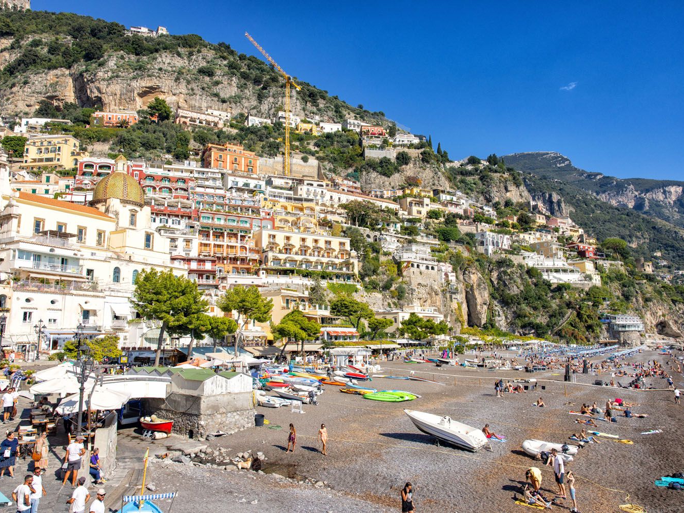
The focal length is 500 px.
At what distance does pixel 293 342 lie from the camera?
154ft

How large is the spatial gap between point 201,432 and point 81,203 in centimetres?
5553

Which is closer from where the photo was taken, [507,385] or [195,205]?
[507,385]

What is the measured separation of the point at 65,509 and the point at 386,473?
866 cm

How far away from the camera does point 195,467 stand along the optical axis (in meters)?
14.5

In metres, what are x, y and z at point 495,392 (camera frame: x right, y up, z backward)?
(10.24, -9.04, -33.21)

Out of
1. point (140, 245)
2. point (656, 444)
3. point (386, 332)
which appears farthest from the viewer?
point (386, 332)

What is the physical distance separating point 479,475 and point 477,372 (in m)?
32.0

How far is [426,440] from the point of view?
62.2 ft

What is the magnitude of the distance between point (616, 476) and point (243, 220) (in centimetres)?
5891

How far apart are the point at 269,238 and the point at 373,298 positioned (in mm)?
16289

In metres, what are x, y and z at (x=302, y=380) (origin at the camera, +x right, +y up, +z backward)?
(-2.38, -7.50, -29.91)

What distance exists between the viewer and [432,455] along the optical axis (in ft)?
56.0

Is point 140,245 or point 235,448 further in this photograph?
point 140,245

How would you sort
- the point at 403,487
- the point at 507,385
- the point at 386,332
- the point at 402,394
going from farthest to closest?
the point at 386,332 → the point at 507,385 → the point at 402,394 → the point at 403,487

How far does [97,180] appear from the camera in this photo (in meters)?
72.2

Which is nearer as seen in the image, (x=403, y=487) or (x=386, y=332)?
(x=403, y=487)

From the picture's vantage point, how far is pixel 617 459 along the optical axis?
59.4 ft

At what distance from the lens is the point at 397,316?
6433 centimetres

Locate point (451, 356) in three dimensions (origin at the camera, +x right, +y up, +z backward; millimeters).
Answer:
(12839, -11753, -58329)

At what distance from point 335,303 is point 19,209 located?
102 ft

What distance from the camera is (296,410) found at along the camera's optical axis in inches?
922

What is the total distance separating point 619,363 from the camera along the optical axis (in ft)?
194
